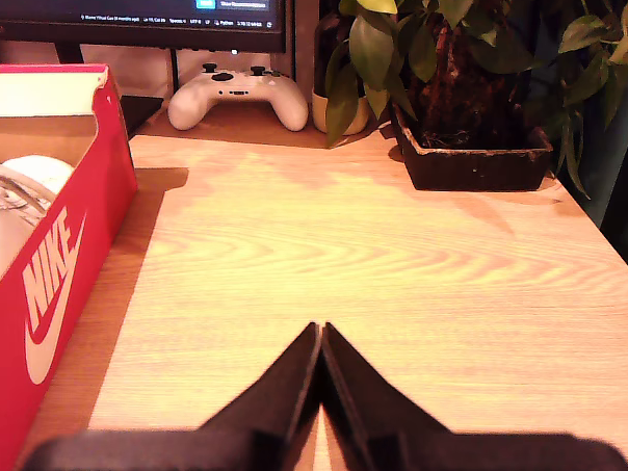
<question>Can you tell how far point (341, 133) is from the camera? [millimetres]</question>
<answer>Its depth is about 515 millimetres.</answer>
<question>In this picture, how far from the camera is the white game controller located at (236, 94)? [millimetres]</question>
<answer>I'd say 546 millimetres.</answer>
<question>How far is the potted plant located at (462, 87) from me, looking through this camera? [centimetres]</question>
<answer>The camera is 44.8 centimetres from the potted plant located at (462, 87).</answer>
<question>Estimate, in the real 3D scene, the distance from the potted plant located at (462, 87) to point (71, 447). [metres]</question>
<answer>It comes to 0.458 metres.</answer>
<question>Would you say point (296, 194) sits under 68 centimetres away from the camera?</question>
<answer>Yes</answer>
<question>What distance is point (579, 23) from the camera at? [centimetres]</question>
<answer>Somewhere near 34.0 centimetres.</answer>
